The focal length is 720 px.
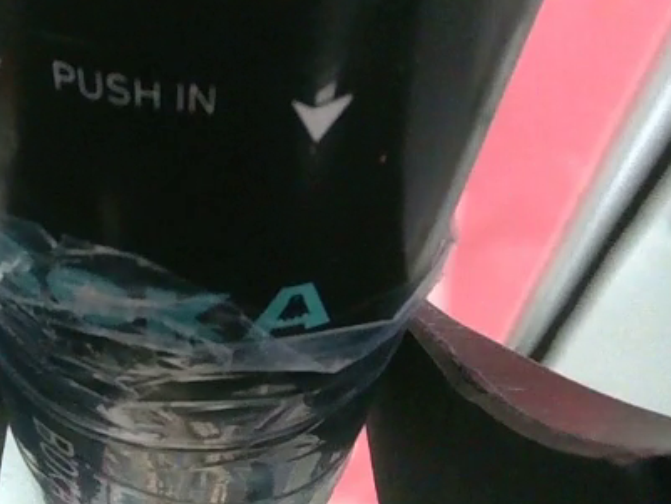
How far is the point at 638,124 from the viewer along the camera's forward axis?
14.61 inches

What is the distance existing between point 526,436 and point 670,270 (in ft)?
1.270

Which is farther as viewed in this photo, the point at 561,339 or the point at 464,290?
the point at 561,339

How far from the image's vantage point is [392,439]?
12.7 centimetres

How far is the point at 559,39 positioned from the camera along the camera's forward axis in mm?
313

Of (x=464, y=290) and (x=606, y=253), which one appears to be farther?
(x=606, y=253)

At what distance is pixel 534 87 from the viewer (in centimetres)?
31.9

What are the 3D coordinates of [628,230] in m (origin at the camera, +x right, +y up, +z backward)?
(0.147, 0.012, -0.402)

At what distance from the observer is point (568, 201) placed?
0.354 metres

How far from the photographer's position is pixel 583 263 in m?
0.397

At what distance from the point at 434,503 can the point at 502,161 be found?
0.243m

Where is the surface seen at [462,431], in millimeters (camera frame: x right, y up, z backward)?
(15, -22, -94)

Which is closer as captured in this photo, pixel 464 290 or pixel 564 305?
pixel 464 290

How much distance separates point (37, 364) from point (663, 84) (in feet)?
1.145

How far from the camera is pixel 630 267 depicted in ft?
1.361

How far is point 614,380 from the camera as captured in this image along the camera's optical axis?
0.451 m

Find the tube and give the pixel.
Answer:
[228, 109]

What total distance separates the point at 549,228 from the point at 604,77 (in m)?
0.072
